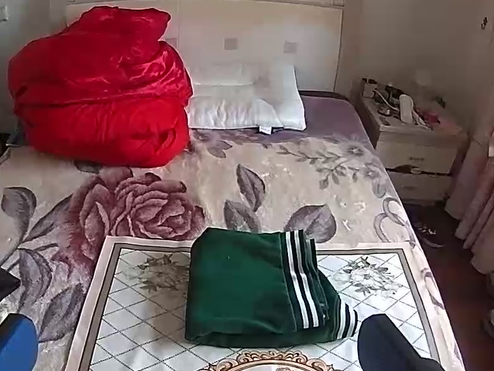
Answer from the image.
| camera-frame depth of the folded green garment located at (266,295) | 75.7 centimetres |
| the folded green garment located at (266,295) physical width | 31.0 centimetres |
